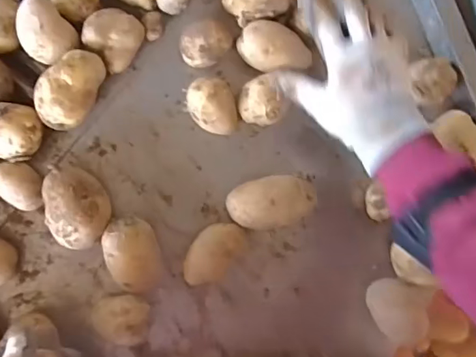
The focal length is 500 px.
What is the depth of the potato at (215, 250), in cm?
53.2
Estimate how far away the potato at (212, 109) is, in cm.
54.9
